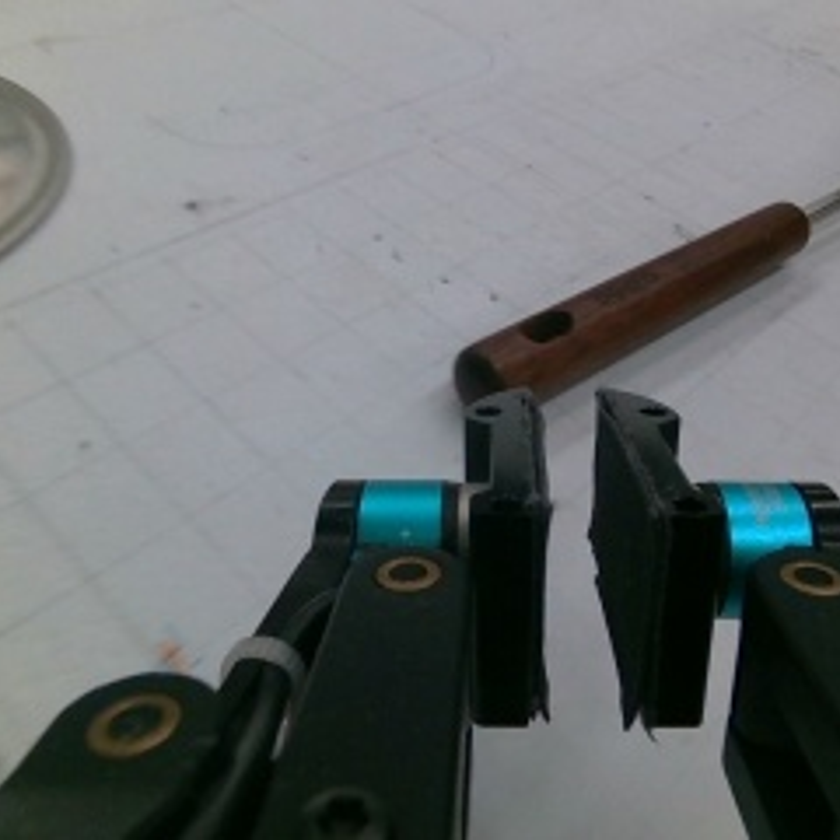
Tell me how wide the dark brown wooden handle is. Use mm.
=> 18
